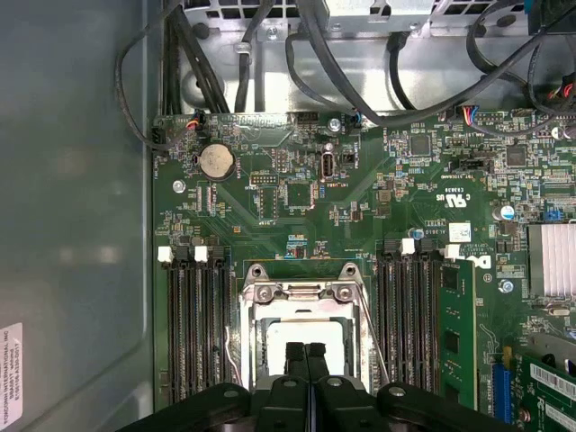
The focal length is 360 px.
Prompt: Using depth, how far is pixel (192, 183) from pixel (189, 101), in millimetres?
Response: 59

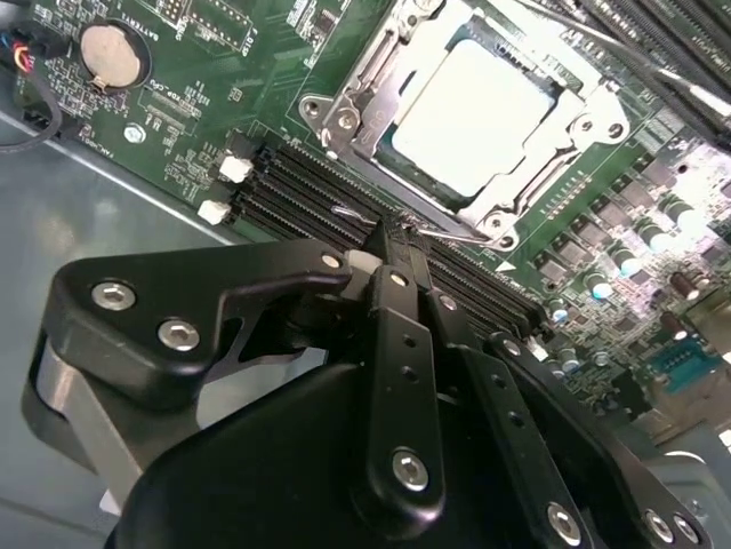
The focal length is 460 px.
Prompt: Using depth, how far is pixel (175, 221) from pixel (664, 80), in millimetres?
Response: 183

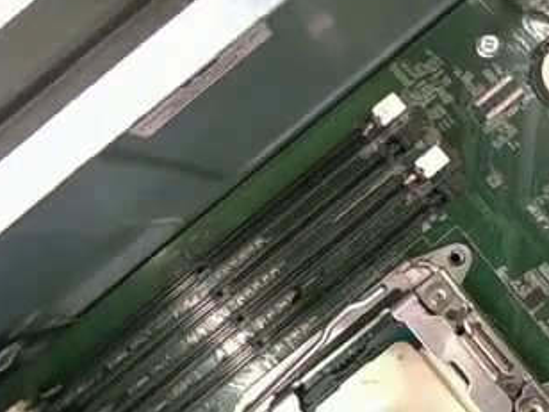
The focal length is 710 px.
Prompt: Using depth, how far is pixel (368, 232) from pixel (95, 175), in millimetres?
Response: 115

